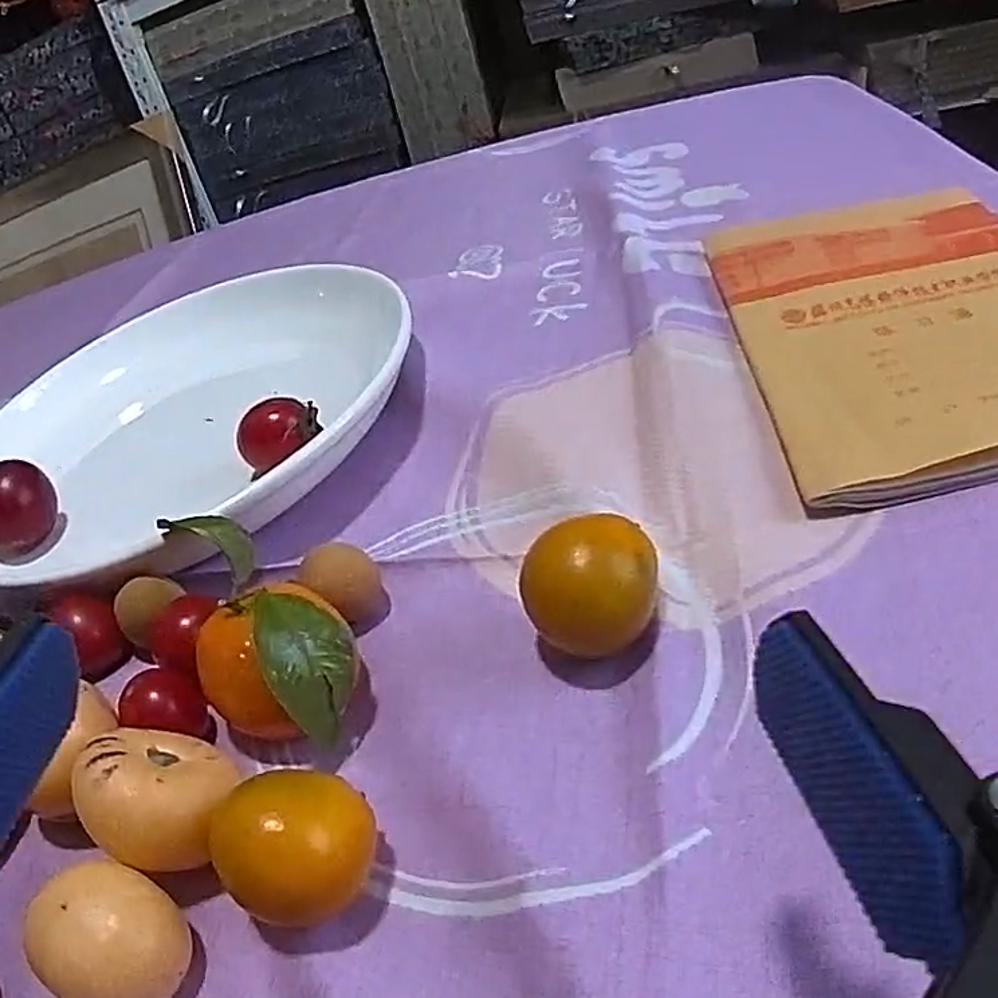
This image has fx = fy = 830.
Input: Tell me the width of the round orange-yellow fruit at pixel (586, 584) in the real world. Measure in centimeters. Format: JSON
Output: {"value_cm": 3.6}
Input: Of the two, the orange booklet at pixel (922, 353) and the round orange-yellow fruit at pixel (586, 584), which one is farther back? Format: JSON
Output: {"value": "orange booklet"}
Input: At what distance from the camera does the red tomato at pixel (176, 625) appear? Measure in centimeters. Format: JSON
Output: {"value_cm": 24.3}
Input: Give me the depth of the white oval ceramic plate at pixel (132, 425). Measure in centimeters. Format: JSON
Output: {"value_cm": 43.0}
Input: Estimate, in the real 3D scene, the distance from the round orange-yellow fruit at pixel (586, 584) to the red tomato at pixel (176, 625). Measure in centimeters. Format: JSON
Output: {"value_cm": 12.7}
